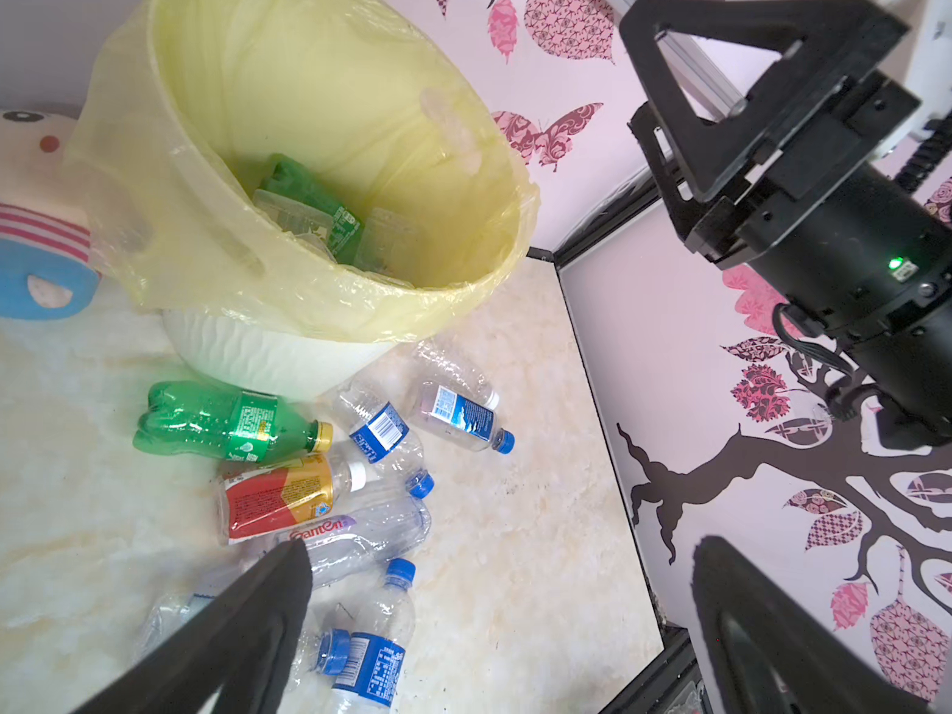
- To line the hand up with the yellow bag seen at (237, 72), how far left or right, and how far up or down? In centimeters, please. Just the number. Use signs: + is right and down.
= (-20.7, -11.5)
- Should the hand be moved left or right to match up with the green bottle seen at (209, 420)?
= left
- What's the along-axis gap between the gripper tips and the yellow bag seen at (237, 72)? In centimeters, please. Just the number.
= 32.4
